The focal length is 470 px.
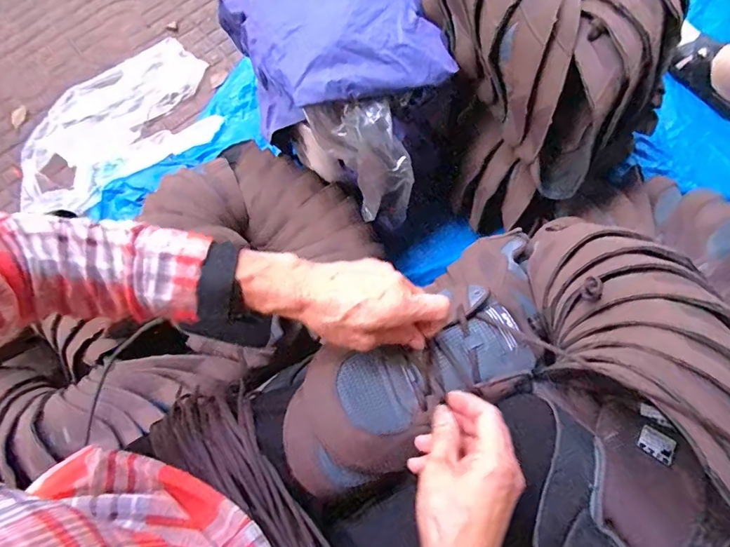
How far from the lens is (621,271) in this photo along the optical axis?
18.53 inches

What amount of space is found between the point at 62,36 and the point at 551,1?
1079 mm

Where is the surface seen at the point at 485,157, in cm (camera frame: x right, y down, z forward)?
(19.7, -19.1, 76.6)

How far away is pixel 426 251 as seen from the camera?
34.13 inches

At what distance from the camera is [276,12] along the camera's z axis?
64.8cm

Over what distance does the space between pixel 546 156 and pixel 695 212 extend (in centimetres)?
31.7

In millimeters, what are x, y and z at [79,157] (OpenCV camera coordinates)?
(-589, -240, 964)

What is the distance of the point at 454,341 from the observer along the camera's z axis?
0.402 meters

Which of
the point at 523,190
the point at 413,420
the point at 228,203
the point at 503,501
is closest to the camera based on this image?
the point at 503,501

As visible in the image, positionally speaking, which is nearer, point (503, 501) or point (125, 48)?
point (503, 501)

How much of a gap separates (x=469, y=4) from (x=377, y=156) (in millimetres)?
217

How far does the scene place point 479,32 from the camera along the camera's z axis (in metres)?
0.590

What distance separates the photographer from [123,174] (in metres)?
0.945

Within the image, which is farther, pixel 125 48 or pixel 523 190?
pixel 125 48

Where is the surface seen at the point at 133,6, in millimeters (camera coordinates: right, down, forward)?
(-559, -646, 1129)

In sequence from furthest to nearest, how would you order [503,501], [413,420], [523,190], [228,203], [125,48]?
[125,48] → [523,190] → [228,203] → [413,420] → [503,501]

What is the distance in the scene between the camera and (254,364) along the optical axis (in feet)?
2.185

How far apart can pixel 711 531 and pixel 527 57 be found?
52.3 cm

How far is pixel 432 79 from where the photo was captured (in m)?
0.617

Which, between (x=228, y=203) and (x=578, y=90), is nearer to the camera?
(x=578, y=90)

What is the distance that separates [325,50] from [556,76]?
0.294 m

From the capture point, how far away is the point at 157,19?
110.4cm

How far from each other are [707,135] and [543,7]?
1.960 feet
